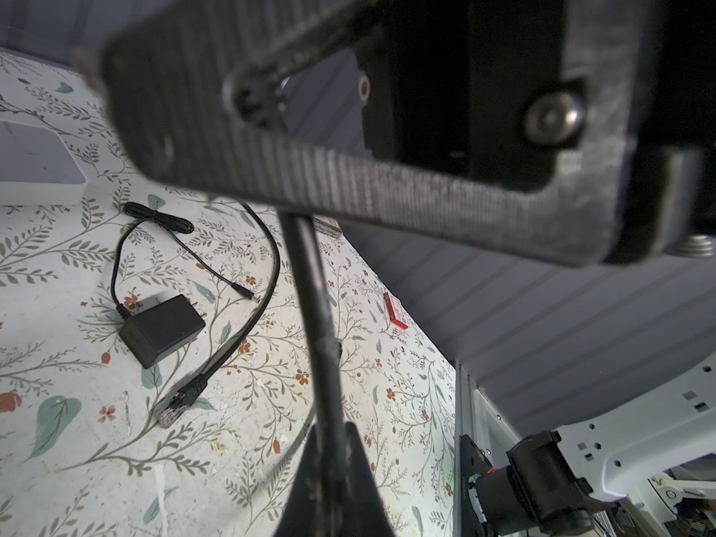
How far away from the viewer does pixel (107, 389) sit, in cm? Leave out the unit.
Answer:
19.3
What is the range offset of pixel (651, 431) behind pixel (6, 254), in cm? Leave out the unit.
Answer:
12.4
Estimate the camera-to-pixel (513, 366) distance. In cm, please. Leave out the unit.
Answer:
68.5
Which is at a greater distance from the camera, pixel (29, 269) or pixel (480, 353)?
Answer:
pixel (480, 353)
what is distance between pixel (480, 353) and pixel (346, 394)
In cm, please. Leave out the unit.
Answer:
43.4
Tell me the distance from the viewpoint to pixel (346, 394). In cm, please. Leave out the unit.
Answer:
37.3
